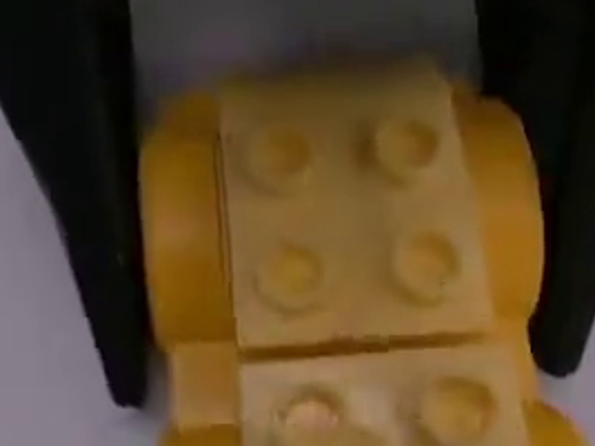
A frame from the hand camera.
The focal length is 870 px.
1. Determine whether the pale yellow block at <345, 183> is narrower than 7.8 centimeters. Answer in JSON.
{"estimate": true}
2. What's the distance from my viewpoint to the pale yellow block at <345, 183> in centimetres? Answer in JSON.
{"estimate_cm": 11.3}
